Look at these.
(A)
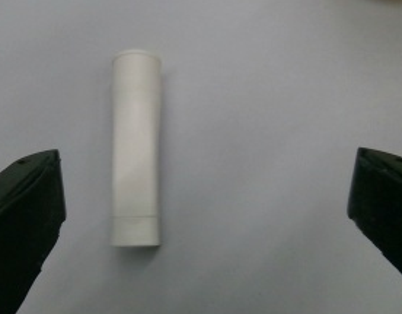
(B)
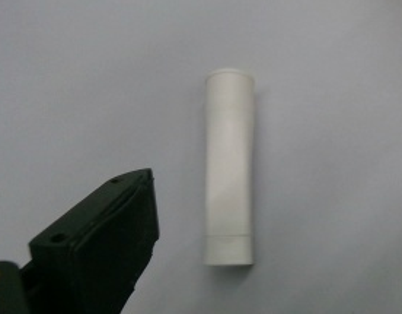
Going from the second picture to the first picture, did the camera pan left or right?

right

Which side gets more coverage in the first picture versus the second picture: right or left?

right

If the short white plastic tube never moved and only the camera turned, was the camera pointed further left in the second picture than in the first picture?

yes

